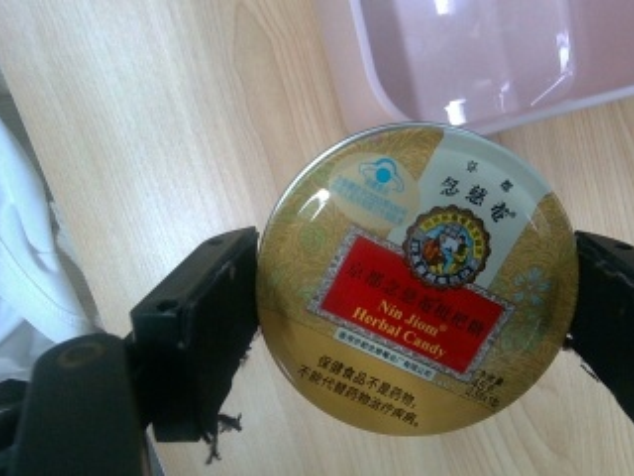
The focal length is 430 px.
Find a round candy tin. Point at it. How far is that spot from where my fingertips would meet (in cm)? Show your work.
Where the fingertips would meet: pixel (401, 262), depth ≈ 11.2 cm
Round candy tin: pixel (419, 262), depth ≈ 8.4 cm
Forward = object depth - fingertip depth = 8.4 - 11.2 = -2.8 cm
Right of the fingertips ≈ 0.1 cm
Down from the fingertips ≈ -0.2 cm
Distance = √(forward² + right² + down²) = √((-2.8)² + 0.1² + (-0.2)²) = 2.8 cm
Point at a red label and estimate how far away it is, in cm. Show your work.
Pixel: (436, 322)
Opposite edges: (339, 271), (483, 342)
Apparent span = √((483 - 339)² + (342 - 271)²) = 161 px
True span ≈ 3.3 cm
Depth = focal length × true span / apparent span = 430 × 3.3 / 161 = 8.8 cm
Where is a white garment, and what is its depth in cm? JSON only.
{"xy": [14, 306], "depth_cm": 28.1}
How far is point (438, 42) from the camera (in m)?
0.246
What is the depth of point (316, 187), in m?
0.082
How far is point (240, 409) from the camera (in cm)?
26.4
